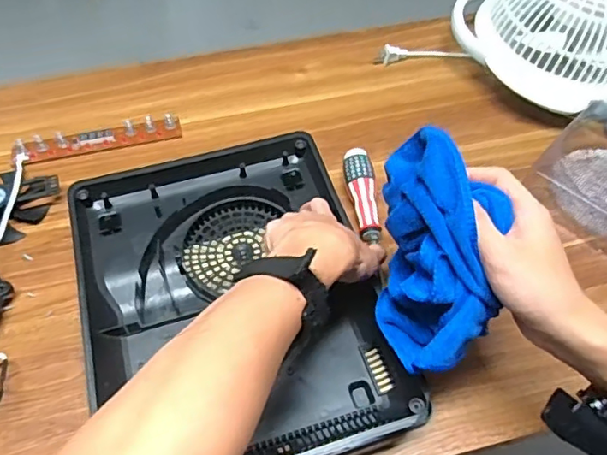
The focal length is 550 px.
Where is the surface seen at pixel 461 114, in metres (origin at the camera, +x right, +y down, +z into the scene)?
(0.209, -0.150, 0.735)

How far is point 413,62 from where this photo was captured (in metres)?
0.803

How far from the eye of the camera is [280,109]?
74.0cm

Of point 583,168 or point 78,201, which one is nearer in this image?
point 78,201

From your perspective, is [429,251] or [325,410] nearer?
[429,251]

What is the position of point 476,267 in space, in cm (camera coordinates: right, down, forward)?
(12.6, 2.9, 40.4)

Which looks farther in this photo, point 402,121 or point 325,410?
point 402,121

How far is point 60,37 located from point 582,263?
7.539ft

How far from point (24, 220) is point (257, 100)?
332 millimetres

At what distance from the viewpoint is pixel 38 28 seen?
226.7 cm

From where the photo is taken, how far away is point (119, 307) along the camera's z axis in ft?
1.757

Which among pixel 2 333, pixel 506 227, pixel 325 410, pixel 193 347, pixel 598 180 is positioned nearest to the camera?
pixel 193 347

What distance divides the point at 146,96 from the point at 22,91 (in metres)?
0.188

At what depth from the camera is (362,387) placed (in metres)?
0.509

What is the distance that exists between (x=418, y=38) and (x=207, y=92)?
1.090 feet

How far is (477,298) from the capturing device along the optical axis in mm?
414

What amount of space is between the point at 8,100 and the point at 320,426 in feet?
2.050

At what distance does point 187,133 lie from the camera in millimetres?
710

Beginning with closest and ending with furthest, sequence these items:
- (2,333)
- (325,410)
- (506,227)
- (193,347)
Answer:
(193,347), (506,227), (325,410), (2,333)

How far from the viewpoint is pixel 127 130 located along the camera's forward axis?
70.2 centimetres

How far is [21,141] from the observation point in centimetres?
68.2

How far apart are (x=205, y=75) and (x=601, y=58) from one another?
515mm

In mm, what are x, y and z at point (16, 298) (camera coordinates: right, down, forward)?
(-297, 74, 566)
